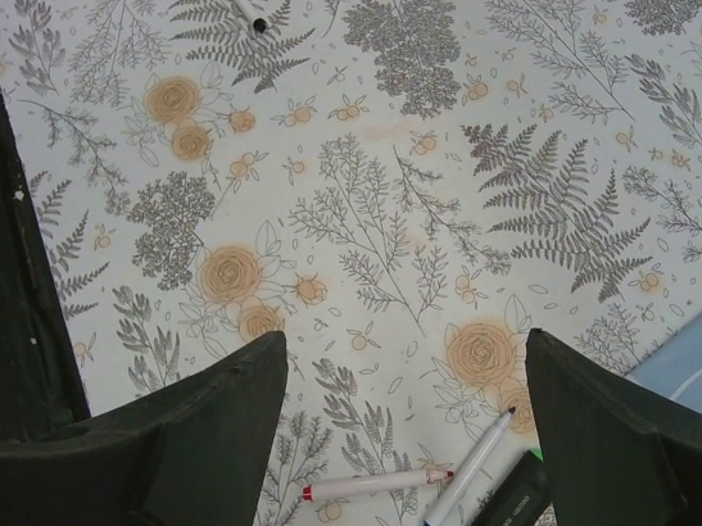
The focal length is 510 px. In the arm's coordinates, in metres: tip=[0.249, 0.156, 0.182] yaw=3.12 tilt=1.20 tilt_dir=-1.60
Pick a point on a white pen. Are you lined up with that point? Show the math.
White pen: pixel (438, 513)
Where the gripper would land if lowered straight down: (405, 397)
Gap right in the image ≈ 0.018 m
Gap up in the image ≈ -0.065 m
Image right, in the arm's axes = (cos(yaw), sin(yaw)) = (cos(3.12), sin(3.12)) = (-1.000, 0.022)
Image up, in the arm's axes = (-sin(yaw), cos(yaw)) = (-0.022, -1.000)
Move = gap right · image right + gap up · image up = 0.018 · (-1.000, 0.022) + (-0.065) · (-0.022, -1.000) = (-0.017, 0.065) m
Target = tip + move = (0.249, 0.156) + (-0.017, 0.065) = (0.232, 0.221) m
Distance to move = √((-0.017)² + 0.065²) = 0.067 m
Lined up (within 0.02 m)? 0.067 ≥ 0.02, so no
